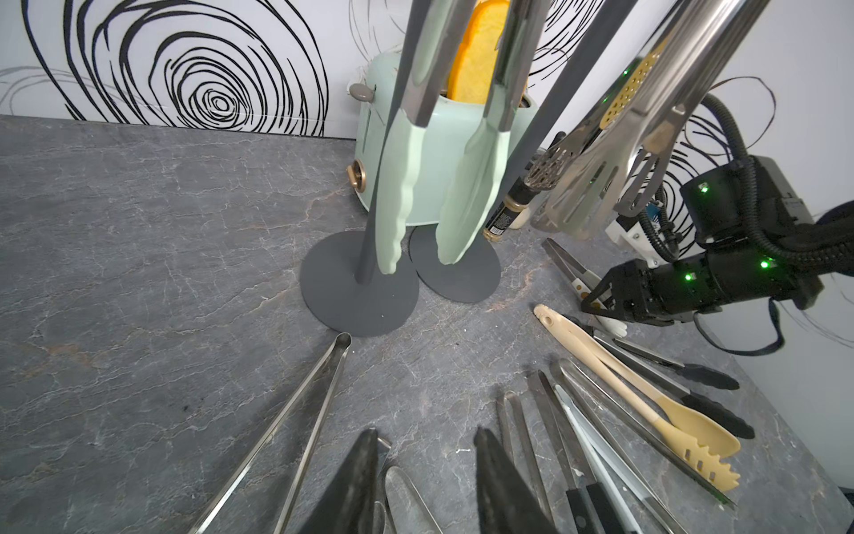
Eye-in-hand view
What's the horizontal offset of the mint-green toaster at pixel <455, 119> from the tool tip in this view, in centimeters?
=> 3.3 centimeters to the right
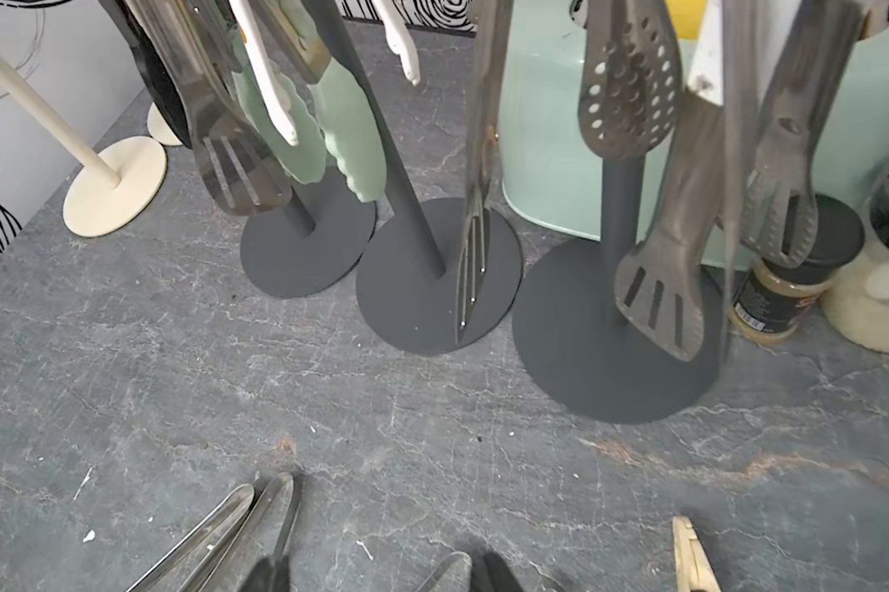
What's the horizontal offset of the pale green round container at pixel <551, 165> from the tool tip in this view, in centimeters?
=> 11.6 centimeters to the right
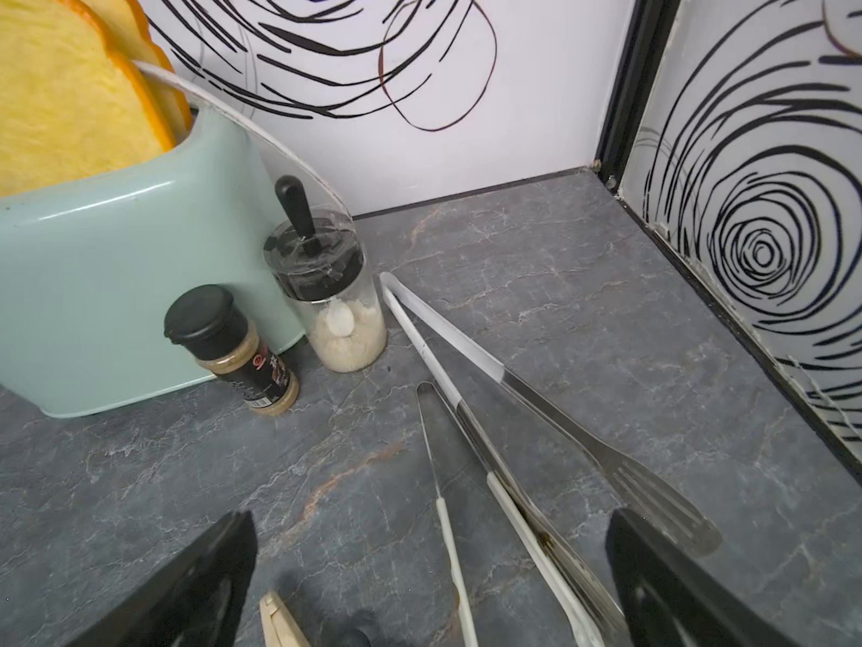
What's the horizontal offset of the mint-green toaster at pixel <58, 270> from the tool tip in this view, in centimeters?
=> 21.3 centimeters to the left
